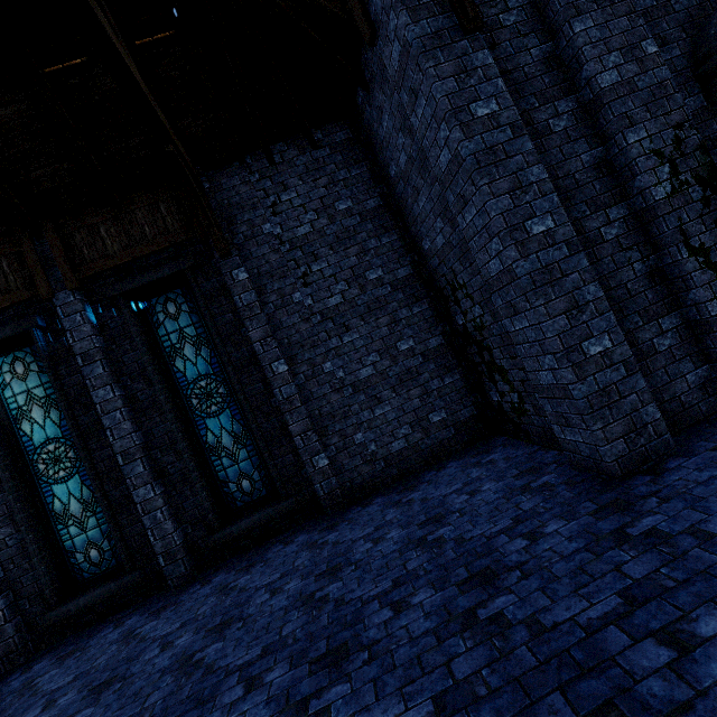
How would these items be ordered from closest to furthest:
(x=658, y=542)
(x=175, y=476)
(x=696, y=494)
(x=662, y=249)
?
(x=658, y=542), (x=696, y=494), (x=662, y=249), (x=175, y=476)

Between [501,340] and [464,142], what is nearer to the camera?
[464,142]

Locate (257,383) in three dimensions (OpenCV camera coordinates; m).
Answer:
(-1.99, 0.50, 7.05)

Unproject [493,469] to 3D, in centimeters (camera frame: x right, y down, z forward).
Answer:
(210, 173, 557)

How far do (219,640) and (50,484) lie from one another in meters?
5.00

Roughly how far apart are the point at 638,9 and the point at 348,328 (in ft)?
19.1

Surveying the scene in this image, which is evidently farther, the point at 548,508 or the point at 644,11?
the point at 644,11

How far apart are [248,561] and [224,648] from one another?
7.37 feet

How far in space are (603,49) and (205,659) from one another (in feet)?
27.7

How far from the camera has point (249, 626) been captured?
4234 mm

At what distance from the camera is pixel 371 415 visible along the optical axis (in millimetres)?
6988

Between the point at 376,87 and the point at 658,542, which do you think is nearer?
the point at 658,542

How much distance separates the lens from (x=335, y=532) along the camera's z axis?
583cm

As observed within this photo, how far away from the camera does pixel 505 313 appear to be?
4598 millimetres

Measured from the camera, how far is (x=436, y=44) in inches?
162

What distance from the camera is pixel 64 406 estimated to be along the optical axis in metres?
6.60

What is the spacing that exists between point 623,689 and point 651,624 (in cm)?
50

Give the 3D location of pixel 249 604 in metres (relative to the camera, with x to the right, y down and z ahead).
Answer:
(-1.45, 3.26, 4.75)

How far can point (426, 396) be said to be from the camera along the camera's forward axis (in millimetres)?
7113

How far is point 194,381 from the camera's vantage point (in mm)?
7176

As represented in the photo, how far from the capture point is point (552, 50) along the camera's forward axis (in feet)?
15.0

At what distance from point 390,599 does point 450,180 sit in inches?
191

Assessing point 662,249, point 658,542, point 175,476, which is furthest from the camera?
point 175,476
